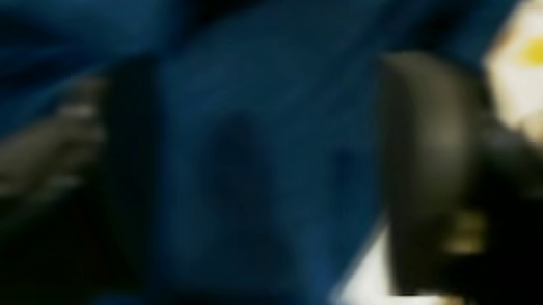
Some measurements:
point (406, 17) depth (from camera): 5.6 inches.
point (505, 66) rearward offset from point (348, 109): 1.2 inches.
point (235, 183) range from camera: 5.2 inches.
